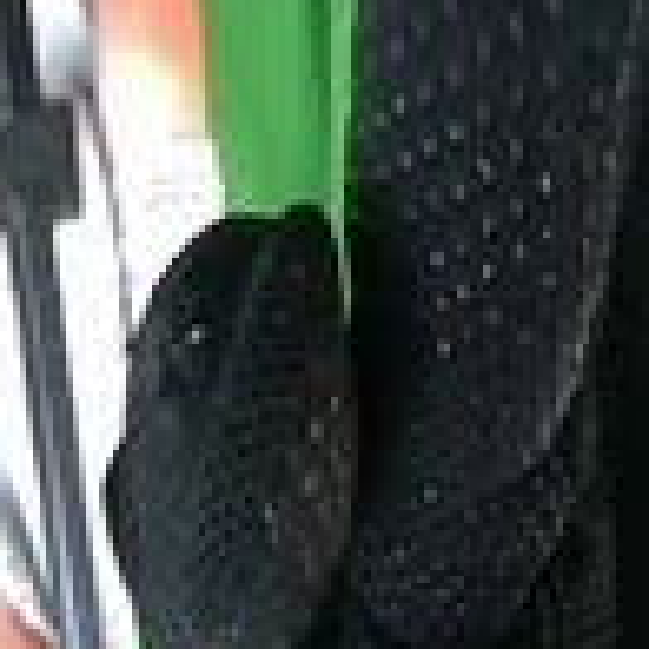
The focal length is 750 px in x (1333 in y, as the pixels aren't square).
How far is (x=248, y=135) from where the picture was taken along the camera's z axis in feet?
4.105

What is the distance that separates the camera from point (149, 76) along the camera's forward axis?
63.3 cm

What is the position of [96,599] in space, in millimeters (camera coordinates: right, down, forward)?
(-104, 73, 374)

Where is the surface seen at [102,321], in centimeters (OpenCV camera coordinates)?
(-17.3, 0.0, 64.9)

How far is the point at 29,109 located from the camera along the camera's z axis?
0.325 m

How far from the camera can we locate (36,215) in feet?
1.074

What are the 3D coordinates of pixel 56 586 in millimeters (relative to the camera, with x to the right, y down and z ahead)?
(-120, 68, 369)

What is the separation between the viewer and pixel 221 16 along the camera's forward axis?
1.222 m

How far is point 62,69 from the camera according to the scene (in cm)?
62.9

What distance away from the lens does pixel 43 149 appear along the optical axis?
32.4cm

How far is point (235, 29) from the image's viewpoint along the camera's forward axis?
4.049 feet

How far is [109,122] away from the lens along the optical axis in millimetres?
646
